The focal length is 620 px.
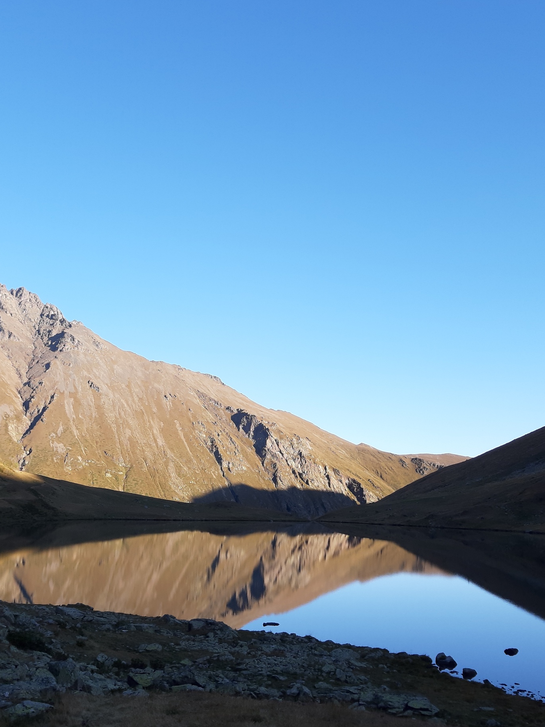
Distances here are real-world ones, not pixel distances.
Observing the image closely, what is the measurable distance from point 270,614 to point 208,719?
164 ft

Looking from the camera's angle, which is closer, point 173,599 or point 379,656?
point 379,656

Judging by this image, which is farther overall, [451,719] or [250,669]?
[250,669]

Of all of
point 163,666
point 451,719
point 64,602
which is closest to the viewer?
point 451,719

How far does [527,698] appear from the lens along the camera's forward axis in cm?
3984

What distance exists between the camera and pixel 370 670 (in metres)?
43.1

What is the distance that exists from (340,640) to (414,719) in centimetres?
2915

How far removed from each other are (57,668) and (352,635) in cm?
3630

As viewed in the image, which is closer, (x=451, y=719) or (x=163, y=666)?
(x=451, y=719)

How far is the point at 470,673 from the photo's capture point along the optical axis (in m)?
45.9

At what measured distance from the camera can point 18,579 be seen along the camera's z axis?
75150 mm

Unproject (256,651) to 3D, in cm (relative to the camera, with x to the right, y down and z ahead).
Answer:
(-133, 2202, 4563)

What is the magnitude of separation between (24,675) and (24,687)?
3.24 metres

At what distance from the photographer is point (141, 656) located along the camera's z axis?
40197 mm

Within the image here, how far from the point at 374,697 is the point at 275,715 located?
10.1m

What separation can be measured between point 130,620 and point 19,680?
92.5 feet

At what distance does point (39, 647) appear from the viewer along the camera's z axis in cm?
3581

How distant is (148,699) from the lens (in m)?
28.0

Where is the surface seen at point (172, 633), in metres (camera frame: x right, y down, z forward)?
(-8.54, 22.98, 50.21)

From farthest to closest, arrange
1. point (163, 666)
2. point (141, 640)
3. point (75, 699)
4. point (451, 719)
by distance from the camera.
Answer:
point (141, 640) > point (163, 666) > point (451, 719) > point (75, 699)

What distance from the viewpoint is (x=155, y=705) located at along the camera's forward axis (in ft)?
87.4

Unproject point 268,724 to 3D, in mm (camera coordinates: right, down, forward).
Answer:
(-200, 14702, 24225)

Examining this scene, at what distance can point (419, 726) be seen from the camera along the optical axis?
1081 inches
